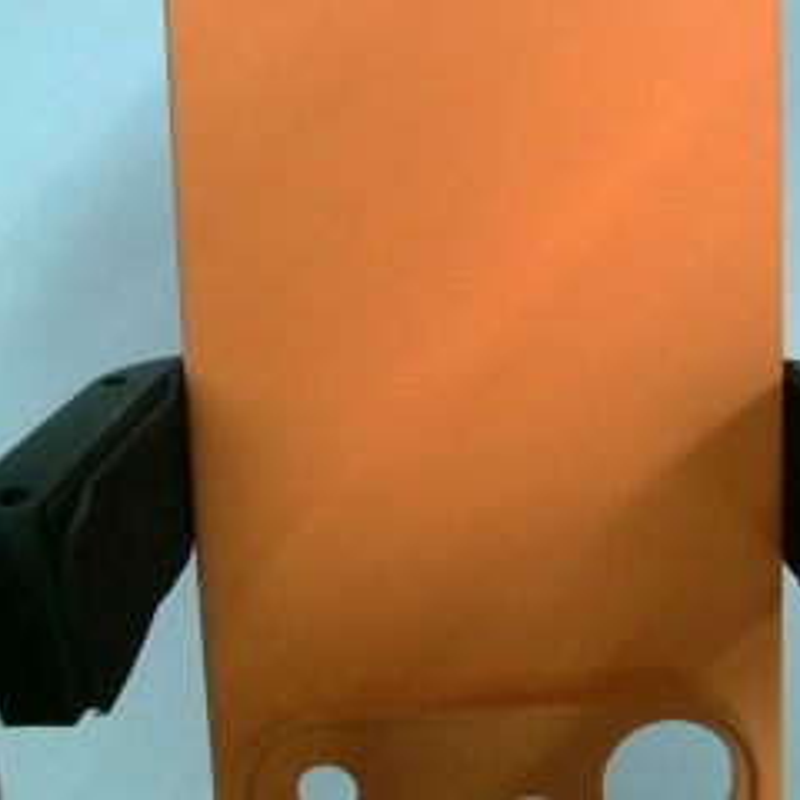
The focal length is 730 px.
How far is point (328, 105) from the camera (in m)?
0.08
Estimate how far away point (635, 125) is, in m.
0.08
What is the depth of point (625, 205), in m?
0.08
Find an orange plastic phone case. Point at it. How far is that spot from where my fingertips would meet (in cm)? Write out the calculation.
Where the fingertips would meet: at (498, 413), depth ≈ 11.2 cm
Orange plastic phone case: at (478, 175), depth ≈ 8.2 cm
Ahead = object depth - fingertip depth = 8.2 - 11.2 = -3.0 cm
Right of the fingertips ≈ -0.5 cm
Down from the fingertips ≈ -2.7 cm
Distance = sqrt(ahead^2 + right^2 + down^2) = sqrt((-3.0)^2 + (-0.5)^2 + (-2.7)^2) = 4.1 cm
